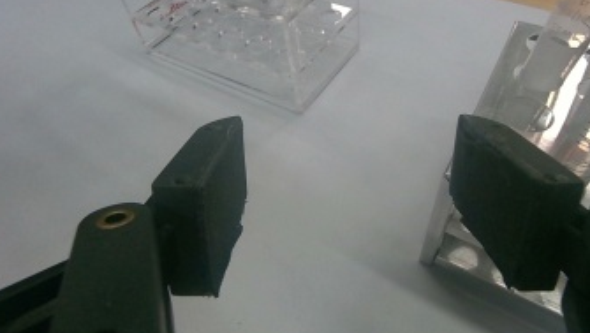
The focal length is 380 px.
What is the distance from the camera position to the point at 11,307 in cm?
6.5

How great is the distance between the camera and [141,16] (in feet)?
0.952

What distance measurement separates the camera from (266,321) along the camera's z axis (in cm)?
17.8

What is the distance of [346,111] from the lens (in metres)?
0.251

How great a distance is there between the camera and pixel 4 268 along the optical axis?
0.689 feet

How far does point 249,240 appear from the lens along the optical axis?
20.3 centimetres

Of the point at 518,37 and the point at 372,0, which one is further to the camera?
the point at 372,0

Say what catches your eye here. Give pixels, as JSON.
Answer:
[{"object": "clear rack", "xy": [240, 16]}]

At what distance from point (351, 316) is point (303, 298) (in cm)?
2.3

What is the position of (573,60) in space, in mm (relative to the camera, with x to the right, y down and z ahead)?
(99, -38, 127)

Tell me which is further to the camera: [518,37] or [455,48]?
[455,48]

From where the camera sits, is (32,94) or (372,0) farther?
(372,0)

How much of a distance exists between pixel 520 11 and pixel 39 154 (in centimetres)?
37.1

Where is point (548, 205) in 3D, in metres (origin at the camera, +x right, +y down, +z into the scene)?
(0.047, 0.007, 0.068)

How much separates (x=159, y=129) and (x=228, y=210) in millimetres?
192

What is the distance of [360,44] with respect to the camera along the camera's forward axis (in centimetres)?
29.1

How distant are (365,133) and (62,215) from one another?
182 millimetres

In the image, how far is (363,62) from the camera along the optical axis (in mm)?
279
